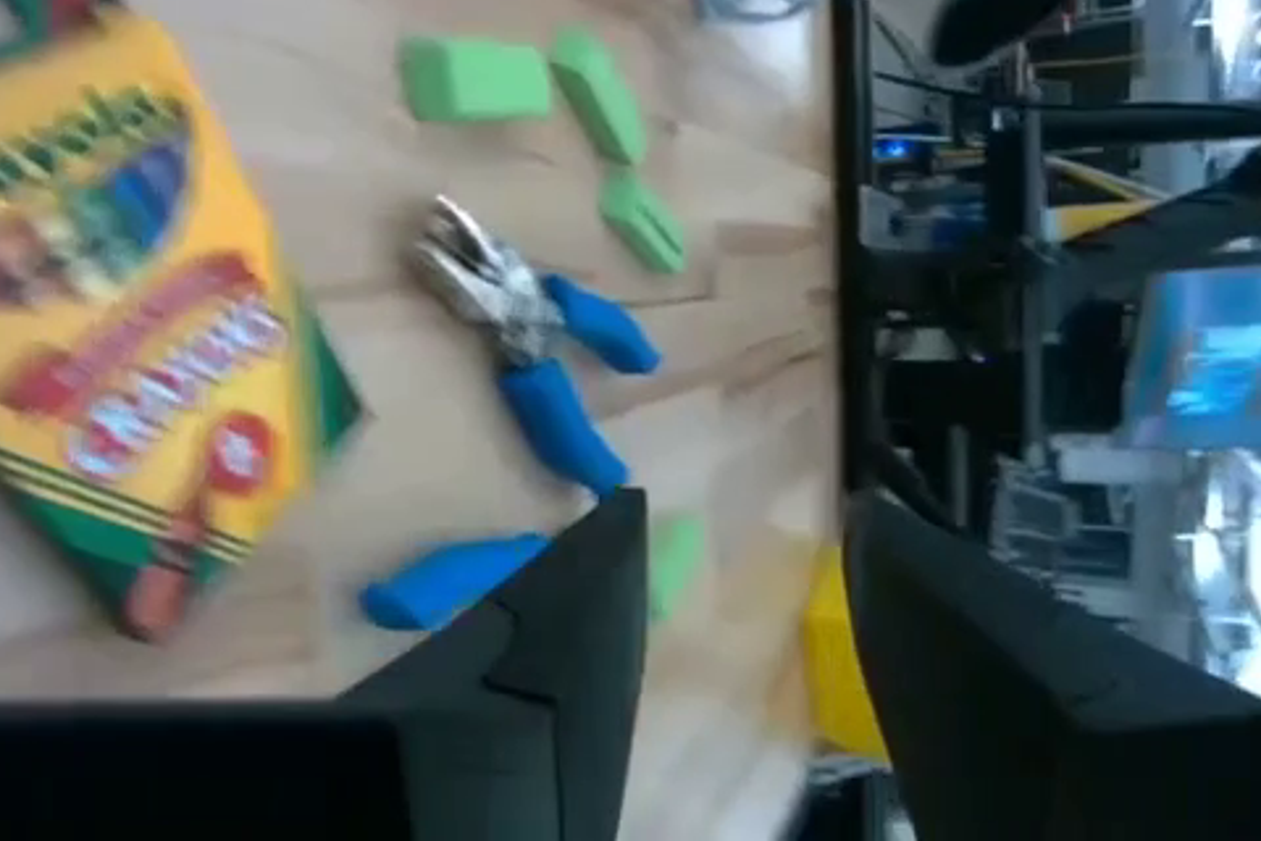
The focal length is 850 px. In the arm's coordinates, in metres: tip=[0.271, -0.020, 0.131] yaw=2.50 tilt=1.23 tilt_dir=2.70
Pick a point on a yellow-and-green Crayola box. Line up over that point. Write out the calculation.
Yellow-and-green Crayola box: at (64, 287)
Where the gripper would land: (104, 449)
Offset right in the image ≈ -0.002 m
Offset up in the image ≈ 0.028 m
Image right, in the arm's axes = (cos(yaw), sin(yaw)) = (cos(2.50), sin(2.50)) = (-0.801, 0.598)
Image up, in the arm's axes = (-sin(yaw), cos(yaw)) = (-0.598, -0.801)
Move = offset right × image right + offset up × image up = -0.002 × (-0.801, 0.598) + 0.028 × (-0.598, -0.801) = (-0.015, -0.024) m
New position = tip + move = (0.271, -0.020) + (-0.015, -0.024) = (0.256, -0.044) m
Distance to move = √((-0.015)² + (-0.024)²) = 0.028 m
Lined up already (within 0.02 m)? 0.028 ≥ 0.02, so no
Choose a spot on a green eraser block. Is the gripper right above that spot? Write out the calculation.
Green eraser block: at (479, 80)
Where the gripper would land: (104, 449)
Offset right in the image ≈ 0.121 m
Offset up in the image ≈ 0.082 m
Image right, in the arm's axes = (cos(yaw), sin(yaw)) = (cos(2.50), sin(2.50)) = (-0.801, 0.598)
Image up, in the arm's axes = (-sin(yaw), cos(yaw)) = (-0.598, -0.801)
Move = offset right × image right + offset up × image up = 0.121 × (-0.801, 0.598) + 0.082 × (-0.598, -0.801) = (-0.146, 0.007) m
New position = tip + move = (0.271, -0.020) + (-0.146, 0.007) = (0.125, -0.013) m
Distance to move = √((-0.146)² + 0.007²) = 0.146 m
Lined up (within 0.02 m)? 0.146 ≥ 0.02, so no
